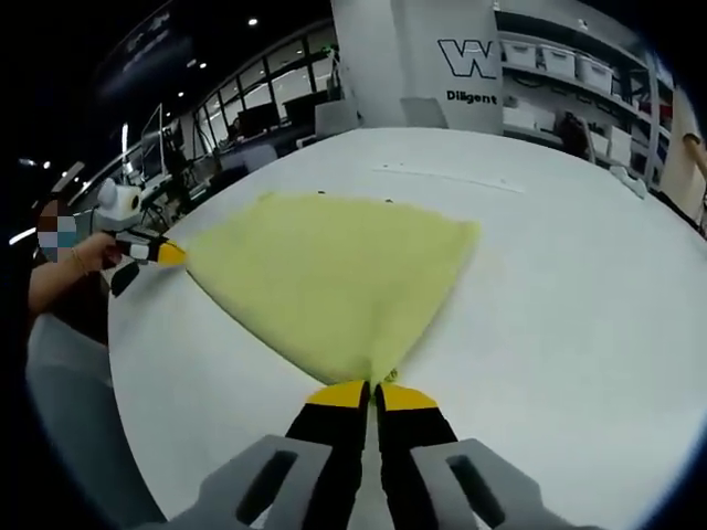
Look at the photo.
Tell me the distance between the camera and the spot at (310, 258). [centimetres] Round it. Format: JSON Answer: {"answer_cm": 22}
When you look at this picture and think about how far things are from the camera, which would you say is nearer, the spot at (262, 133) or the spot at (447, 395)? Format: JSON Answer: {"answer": "spot at (447, 395)"}
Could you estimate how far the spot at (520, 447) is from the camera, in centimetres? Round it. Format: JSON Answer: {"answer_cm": 8}
